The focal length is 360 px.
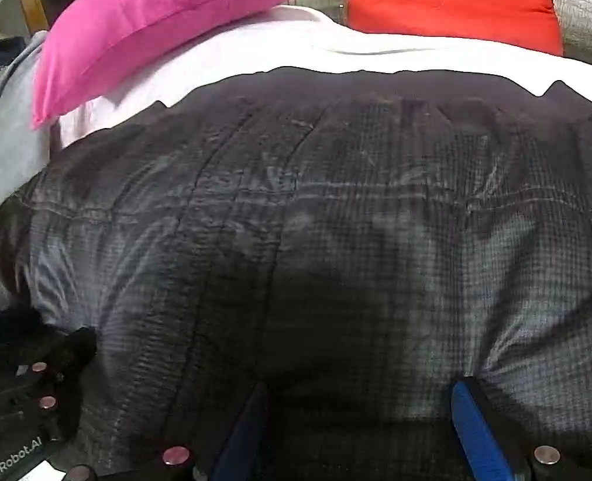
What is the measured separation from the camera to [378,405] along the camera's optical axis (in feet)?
0.339

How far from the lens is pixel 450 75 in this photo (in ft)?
0.764

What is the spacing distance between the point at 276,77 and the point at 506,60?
0.289 m

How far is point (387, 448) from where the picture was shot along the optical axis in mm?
95

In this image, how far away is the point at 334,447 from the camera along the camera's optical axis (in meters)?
0.099

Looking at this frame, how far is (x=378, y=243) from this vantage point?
0.126m

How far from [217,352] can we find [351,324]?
0.161ft

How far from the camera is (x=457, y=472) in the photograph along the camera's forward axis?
0.084 m

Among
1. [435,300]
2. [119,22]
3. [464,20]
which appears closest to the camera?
[435,300]

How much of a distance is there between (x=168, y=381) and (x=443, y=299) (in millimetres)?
104

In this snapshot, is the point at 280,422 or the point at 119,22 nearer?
the point at 280,422

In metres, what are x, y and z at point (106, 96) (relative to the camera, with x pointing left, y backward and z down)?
(0.294, -0.466, -0.224)

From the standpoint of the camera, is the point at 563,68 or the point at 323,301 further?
the point at 563,68

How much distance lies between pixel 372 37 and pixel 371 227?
430 mm

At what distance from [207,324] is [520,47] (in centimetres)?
60.4

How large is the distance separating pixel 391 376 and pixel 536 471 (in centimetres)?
5.6

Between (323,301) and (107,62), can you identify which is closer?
(323,301)

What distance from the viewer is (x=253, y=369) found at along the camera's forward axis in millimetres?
117

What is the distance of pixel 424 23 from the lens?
1.598 ft

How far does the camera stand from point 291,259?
5.18 inches

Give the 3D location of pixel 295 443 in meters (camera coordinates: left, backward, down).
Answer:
(0.002, -0.102, 0.064)

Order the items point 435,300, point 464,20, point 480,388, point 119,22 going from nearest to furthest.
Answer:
point 480,388 → point 435,300 → point 119,22 → point 464,20

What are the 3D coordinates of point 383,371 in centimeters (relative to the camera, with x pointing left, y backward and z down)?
(-2.7, -10.7, 4.2)
